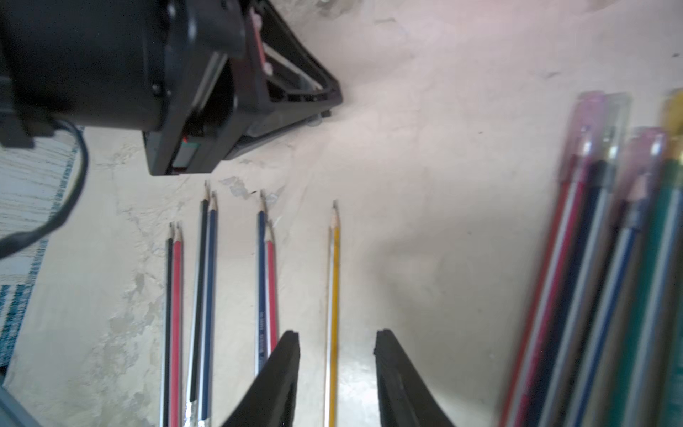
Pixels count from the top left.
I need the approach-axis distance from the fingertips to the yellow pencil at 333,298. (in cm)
5.4 centimetres
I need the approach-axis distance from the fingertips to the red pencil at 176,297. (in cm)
9.0 centimetres
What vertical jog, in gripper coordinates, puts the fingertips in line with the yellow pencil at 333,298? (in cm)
down by 2.9 centimetres
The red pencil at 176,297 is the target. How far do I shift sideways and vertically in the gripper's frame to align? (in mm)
left by 140 millimetres, down by 66 millimetres
